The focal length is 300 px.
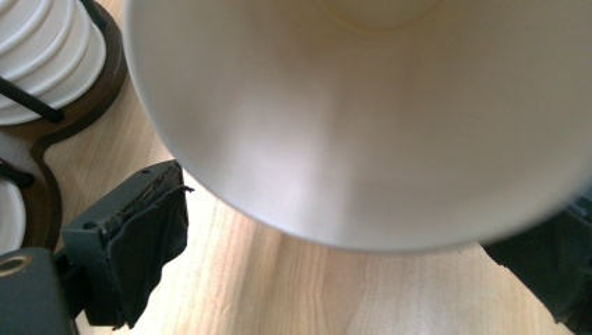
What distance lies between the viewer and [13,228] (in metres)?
0.138

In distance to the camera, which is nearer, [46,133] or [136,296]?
[136,296]

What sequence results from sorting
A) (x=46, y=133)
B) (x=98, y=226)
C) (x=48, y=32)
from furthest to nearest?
(x=46, y=133)
(x=48, y=32)
(x=98, y=226)

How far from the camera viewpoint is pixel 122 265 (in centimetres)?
6.4

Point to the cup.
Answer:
(362, 119)

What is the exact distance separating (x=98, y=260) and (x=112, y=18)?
18.7 cm

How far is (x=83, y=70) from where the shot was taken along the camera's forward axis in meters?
0.163

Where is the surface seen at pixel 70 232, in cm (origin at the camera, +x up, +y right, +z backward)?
(-1.3, -4.5, -6.0)

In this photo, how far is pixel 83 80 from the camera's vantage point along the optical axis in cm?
16.5

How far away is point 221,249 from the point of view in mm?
162

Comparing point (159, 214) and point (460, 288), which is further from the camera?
point (460, 288)

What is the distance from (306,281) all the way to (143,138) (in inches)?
4.86

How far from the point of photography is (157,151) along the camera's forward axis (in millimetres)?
175

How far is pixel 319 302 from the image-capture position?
157 millimetres

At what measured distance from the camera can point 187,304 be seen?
0.500ft

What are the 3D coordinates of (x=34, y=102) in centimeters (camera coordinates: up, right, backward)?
(3.2, -13.0, -14.9)

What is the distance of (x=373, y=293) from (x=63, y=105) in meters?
0.197

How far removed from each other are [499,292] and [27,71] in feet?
0.860
